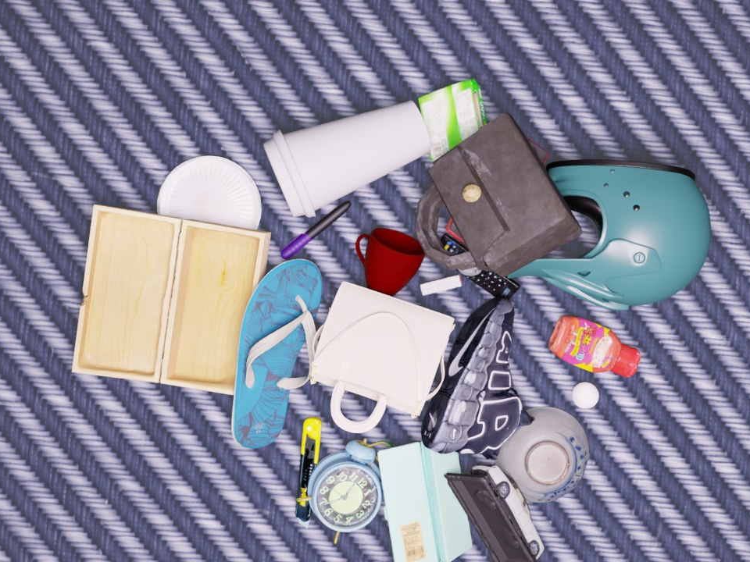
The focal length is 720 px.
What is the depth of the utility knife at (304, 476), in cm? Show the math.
Edges: (313, 416), (303, 524)
Actual size across the view ≈ 16.7 cm
Size in the image = √((313 − 303)² + (524 − 416)²) = 108 px
Depth = focal length × actual size ÷ size in the image = 720 × 16.7 ÷ 108 = 111.3 cm
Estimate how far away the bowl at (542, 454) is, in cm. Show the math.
Edges: (575, 417), (521, 493)
Actual size across the view ≈ 14.1 cm
Size in the image = √((575 − 521)² + (493 − 417)²) = 93 px
Depth = focal length × actual size ÷ size in the image = 720 × 14.1 ÷ 93 = 109.2 cm
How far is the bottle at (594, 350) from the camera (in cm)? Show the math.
Edges: (552, 331), (638, 365)
Actual size across the view ≈ 14.1 cm
Size in the image = √((638 − 552)² + (365 − 331)²) = 92 px
Depth = focal length × actual size ÷ size in the image = 720 × 14.1 ÷ 92 = 110.3 cm
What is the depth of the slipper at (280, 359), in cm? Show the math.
Edges: (297, 259), (240, 445)
Actual size across the view ≈ 28.6 cm
Size in the image = √((297 − 240)² + (445 − 259)²) = 195 px
Depth = focal length × actual size ÷ size in the image = 720 × 28.6 ÷ 195 = 105.6 cm
